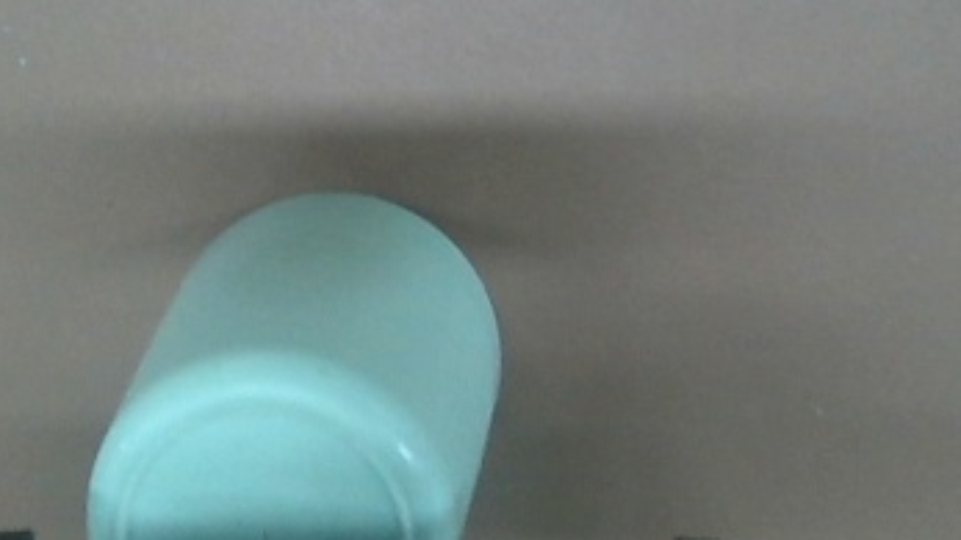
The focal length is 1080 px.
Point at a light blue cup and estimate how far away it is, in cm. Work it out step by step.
Pixel: (283, 474)
Endpoints: (132, 387), (468, 499)
Size in pixels = √((468 − 132)² + (499 − 387)²) = 354 px
Real size ≈ 5.4 cm
Depth = focal length × real size ÷ size in pixels = 1080 × 5.4 ÷ 354 = 16.5 cm
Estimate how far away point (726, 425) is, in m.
0.241
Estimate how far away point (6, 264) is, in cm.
24.0
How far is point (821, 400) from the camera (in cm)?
23.9
